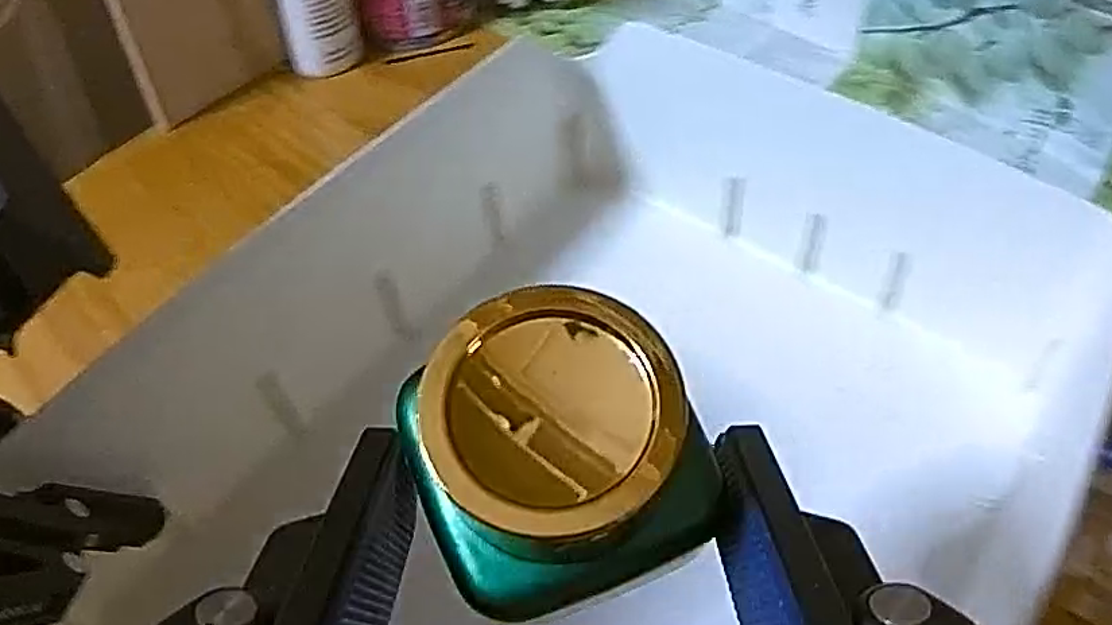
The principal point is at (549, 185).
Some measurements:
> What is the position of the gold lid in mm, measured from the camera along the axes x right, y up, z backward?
(-2, -19, -95)
